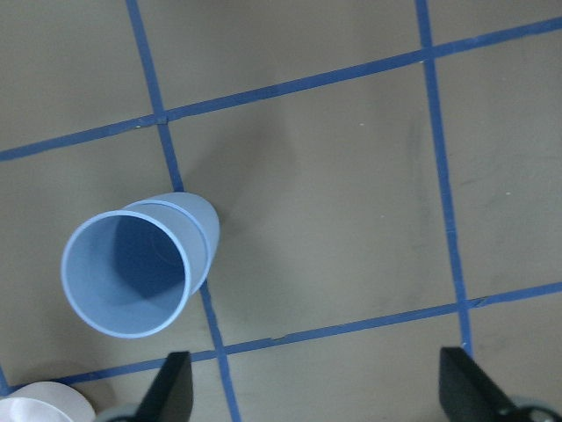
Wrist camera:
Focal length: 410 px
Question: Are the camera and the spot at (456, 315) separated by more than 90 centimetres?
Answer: no

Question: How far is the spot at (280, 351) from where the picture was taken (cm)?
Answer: 41.1

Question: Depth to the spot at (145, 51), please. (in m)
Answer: 0.356

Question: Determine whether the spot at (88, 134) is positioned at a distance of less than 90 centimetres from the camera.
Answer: yes

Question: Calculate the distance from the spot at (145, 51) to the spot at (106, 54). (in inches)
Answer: 1.4

